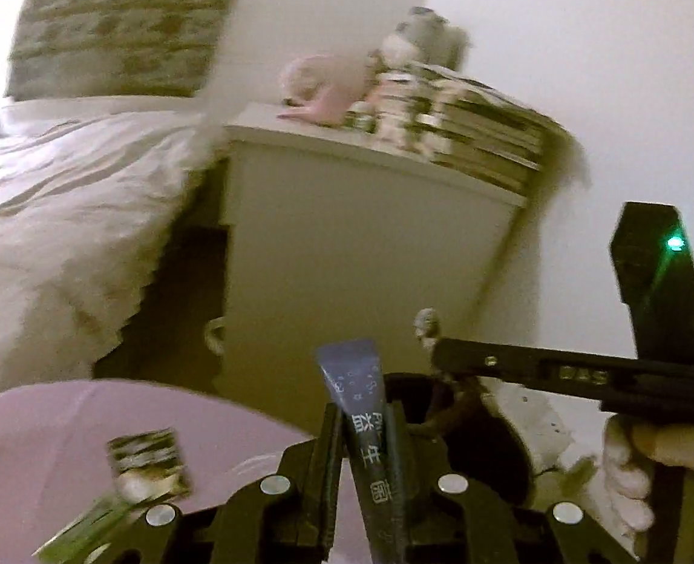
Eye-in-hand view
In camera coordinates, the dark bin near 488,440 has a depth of 0.503 m.
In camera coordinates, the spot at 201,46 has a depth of 1.420 m.
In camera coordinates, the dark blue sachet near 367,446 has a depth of 0.111 m.
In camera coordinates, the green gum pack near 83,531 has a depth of 0.159 m.
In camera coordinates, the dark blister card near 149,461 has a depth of 0.244 m.
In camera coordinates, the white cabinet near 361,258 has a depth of 0.748 m.
